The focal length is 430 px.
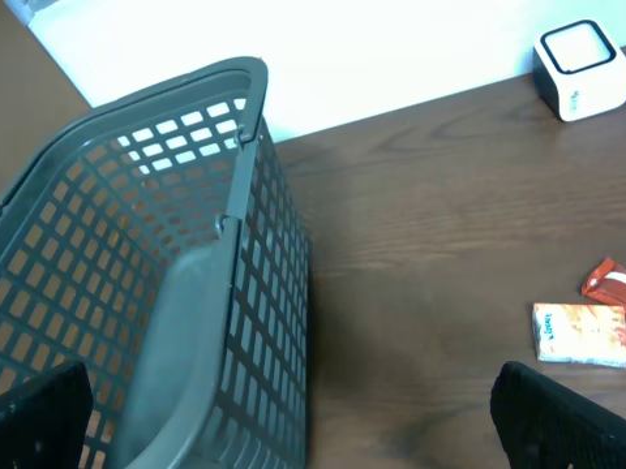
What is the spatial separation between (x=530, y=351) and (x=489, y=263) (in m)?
0.113

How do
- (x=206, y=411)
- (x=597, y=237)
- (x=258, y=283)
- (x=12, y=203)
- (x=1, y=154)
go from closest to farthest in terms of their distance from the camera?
(x=206, y=411) < (x=258, y=283) < (x=12, y=203) < (x=597, y=237) < (x=1, y=154)

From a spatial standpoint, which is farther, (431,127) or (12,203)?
(431,127)

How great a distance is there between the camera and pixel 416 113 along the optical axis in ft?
2.435

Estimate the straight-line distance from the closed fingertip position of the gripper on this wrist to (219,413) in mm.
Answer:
152

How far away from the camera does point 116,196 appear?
54.7 centimetres

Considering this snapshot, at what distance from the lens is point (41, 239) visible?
1.424 ft

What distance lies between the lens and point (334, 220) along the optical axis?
0.638 meters

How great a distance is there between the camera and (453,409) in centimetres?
41.7

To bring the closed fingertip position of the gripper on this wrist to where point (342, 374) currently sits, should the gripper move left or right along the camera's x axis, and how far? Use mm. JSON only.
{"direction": "right", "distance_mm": 39}

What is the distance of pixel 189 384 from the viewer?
20.4cm

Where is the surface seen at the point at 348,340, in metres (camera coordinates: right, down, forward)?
(0.041, 0.125, 0.502)

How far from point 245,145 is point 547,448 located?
0.295 meters

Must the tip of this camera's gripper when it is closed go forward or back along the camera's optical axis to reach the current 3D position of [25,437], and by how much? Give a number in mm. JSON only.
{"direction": "back", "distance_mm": 24}

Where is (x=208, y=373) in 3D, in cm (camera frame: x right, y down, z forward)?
(-5.2, 6.8, 20.4)

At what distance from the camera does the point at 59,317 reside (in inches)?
17.25

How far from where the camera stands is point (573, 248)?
0.489 m

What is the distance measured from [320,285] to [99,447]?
0.314 meters

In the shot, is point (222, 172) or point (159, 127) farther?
point (222, 172)

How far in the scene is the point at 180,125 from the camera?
491 millimetres

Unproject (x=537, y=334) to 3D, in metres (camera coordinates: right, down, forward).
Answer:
(0.215, 0.096, 0.418)

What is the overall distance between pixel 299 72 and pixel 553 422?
0.724m

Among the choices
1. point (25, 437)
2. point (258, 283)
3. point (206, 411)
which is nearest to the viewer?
point (25, 437)

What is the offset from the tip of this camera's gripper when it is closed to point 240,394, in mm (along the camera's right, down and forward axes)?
(-37, 63, 158)

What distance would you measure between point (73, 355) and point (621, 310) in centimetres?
55.3

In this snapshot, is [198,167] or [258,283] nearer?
[258,283]

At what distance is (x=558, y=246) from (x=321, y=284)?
283 millimetres
